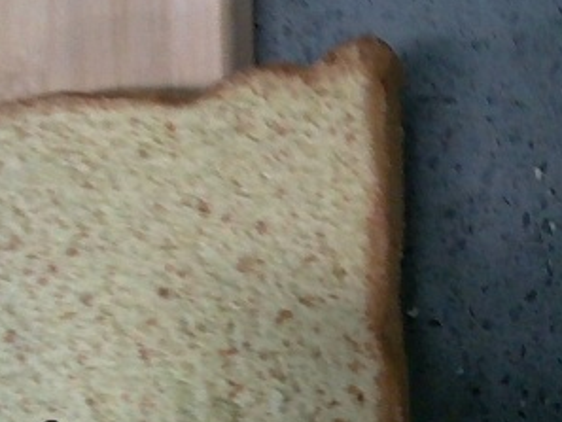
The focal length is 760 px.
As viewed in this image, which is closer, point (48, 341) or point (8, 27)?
point (48, 341)

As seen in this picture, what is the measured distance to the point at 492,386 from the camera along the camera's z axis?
0.528 feet

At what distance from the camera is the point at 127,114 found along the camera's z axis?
0.170 m

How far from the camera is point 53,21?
20.2 cm

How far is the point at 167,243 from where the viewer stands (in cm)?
16.2

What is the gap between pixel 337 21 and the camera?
185mm

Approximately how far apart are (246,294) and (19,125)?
72 millimetres

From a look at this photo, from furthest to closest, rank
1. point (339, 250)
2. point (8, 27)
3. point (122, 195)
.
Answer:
point (8, 27), point (122, 195), point (339, 250)

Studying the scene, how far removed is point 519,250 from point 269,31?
82mm

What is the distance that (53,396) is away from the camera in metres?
0.170

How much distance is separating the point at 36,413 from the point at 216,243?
0.196 feet

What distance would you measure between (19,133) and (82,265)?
0.037m

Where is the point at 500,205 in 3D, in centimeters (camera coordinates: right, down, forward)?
(4.8, -0.1, 16.4)

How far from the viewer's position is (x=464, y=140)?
0.169 metres

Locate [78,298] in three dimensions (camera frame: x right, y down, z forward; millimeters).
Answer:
(-46, 20, 170)

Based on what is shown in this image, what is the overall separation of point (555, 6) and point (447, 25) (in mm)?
23

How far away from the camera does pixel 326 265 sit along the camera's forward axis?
0.148 meters

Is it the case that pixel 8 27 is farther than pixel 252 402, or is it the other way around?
pixel 8 27

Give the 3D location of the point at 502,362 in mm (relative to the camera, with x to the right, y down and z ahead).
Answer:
(48, 33, 161)

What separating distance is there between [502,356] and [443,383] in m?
0.014

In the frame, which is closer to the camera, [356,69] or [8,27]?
[356,69]

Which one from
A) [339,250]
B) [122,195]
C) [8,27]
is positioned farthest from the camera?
[8,27]

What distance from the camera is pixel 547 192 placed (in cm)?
16.1
